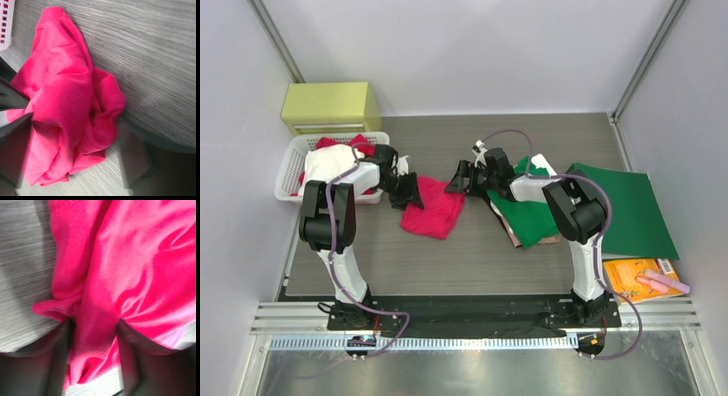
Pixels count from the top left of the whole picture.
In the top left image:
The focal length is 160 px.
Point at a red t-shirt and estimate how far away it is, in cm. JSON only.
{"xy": [67, 102], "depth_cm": 13.0}
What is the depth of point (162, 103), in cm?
12.2
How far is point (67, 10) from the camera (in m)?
0.19
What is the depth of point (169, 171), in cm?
6.7
